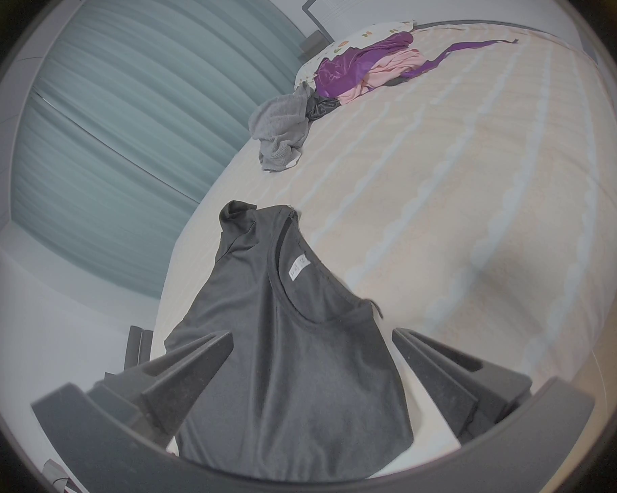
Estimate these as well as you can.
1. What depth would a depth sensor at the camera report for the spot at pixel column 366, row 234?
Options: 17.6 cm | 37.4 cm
17.6 cm
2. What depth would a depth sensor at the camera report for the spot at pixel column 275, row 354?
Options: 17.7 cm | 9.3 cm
17.7 cm
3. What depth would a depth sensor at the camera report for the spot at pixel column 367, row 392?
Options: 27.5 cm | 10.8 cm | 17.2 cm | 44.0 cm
10.8 cm
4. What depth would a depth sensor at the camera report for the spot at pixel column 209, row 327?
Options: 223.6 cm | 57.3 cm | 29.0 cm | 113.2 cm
29.0 cm
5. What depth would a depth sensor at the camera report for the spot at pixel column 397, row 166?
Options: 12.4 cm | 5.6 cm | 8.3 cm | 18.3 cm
18.3 cm
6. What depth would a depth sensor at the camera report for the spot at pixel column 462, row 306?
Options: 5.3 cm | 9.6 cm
9.6 cm
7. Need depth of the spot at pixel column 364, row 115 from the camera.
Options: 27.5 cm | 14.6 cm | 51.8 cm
27.5 cm
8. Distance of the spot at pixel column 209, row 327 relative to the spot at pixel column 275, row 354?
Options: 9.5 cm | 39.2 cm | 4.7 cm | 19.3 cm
19.3 cm
